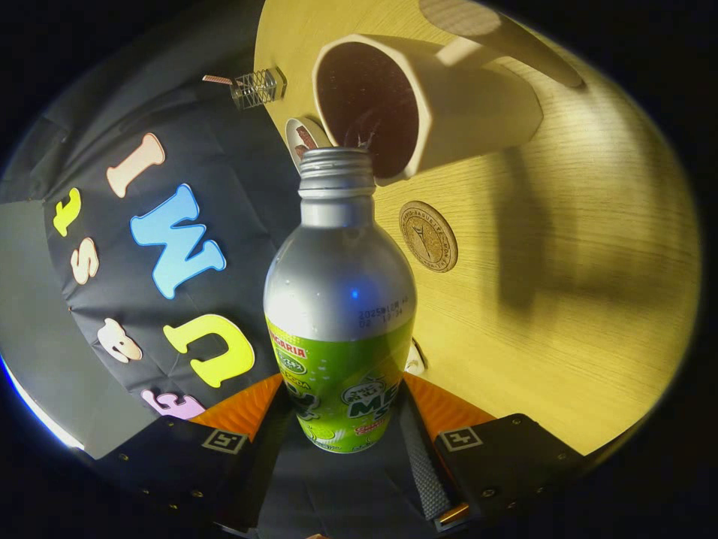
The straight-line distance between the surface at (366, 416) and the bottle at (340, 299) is 8.3 centimetres.
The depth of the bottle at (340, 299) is 8.0 centimetres.
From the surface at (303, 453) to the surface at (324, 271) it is 112.5 centimetres.
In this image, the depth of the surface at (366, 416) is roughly 10.8 centimetres.
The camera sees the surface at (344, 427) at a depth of 11.0 centimetres.
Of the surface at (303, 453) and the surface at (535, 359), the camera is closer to the surface at (535, 359).
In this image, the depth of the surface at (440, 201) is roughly 26.8 centimetres.
